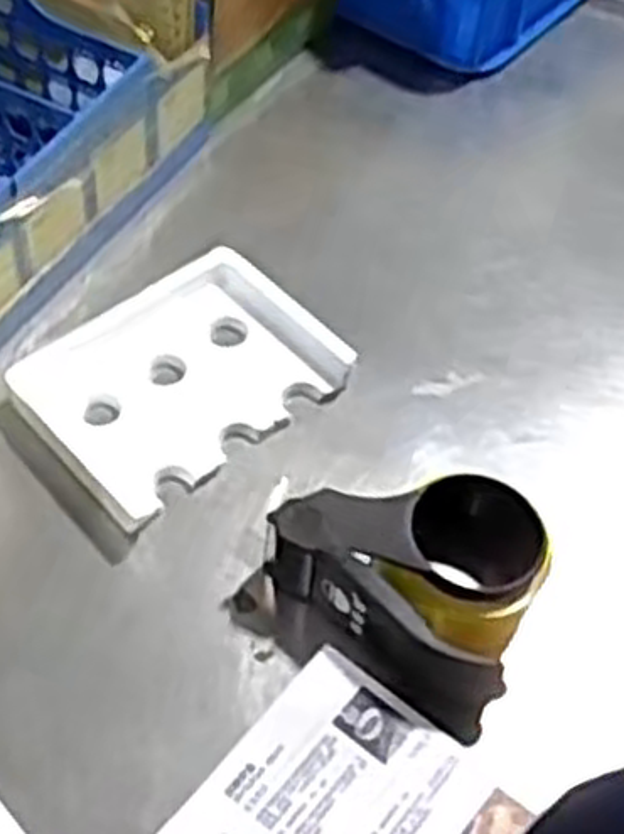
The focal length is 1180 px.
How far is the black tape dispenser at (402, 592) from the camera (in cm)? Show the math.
Endpoints: (268, 513), (513, 636)
Real size ≈ 16.2 cm
Size in pixels = √((513 − 268)² + (636 − 513)²) = 274 px
Distance = focal length × real size ÷ size in pixels = 1180 × 16.2 ÷ 274 = 69.8 cm
